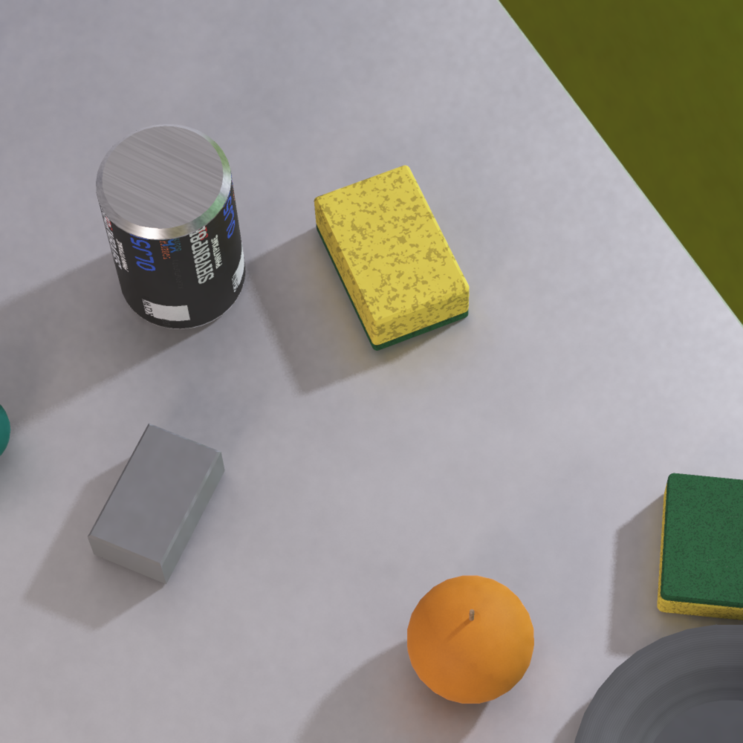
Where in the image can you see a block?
(157, 503)

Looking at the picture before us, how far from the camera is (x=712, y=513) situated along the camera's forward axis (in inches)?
45.25

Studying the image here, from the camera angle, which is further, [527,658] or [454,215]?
[454,215]

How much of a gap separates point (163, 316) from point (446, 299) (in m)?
0.163

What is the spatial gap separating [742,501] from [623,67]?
852 millimetres

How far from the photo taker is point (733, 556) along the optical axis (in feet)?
3.732

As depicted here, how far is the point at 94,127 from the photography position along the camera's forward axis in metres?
1.303

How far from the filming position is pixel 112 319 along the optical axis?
1.240 metres

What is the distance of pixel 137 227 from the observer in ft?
3.744

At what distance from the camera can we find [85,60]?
4.349ft

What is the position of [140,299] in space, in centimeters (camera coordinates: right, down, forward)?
(-13.2, -4.1, 121.2)

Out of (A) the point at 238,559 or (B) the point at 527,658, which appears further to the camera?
(A) the point at 238,559

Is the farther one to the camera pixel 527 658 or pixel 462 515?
pixel 462 515

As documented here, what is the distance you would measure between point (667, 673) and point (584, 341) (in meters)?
0.209

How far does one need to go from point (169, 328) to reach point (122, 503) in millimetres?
127

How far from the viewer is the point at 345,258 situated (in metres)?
1.217

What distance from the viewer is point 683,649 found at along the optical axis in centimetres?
112.4

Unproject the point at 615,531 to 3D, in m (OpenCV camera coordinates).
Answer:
(0.135, 0.088, 1.172)
